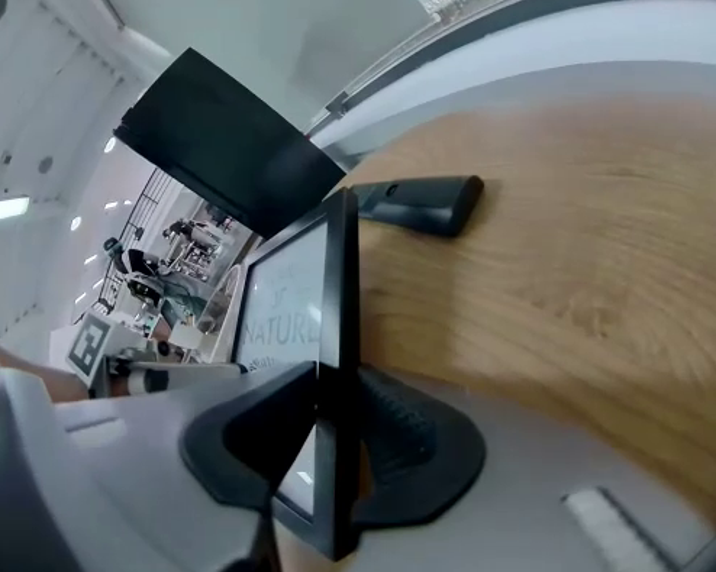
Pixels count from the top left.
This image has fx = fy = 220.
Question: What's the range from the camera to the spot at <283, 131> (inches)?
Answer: approximately 25.2 in

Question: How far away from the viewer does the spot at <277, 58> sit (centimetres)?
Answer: approximately 69.1 cm

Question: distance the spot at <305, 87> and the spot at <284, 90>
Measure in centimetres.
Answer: approximately 22.0 cm

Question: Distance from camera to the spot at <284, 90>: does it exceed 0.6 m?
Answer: yes

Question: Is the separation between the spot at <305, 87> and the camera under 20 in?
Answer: no

